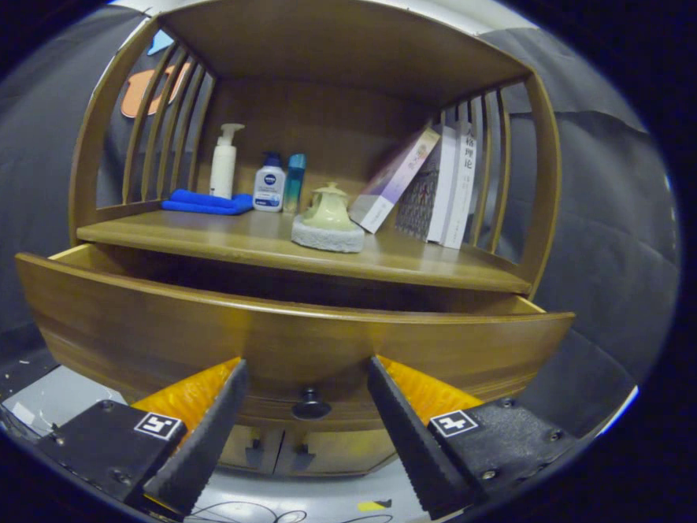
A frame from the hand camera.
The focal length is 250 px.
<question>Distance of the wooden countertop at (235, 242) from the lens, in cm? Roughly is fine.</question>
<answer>21 centimetres</answer>
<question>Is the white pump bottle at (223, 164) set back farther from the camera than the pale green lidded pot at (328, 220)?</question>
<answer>yes</answer>
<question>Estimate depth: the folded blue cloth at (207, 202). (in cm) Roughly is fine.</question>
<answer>35 centimetres</answer>
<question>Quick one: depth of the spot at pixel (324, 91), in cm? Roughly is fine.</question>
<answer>44 centimetres</answer>
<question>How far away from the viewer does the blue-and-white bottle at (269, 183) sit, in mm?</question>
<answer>455 millimetres</answer>
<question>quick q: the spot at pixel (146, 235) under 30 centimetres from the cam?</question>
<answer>yes</answer>
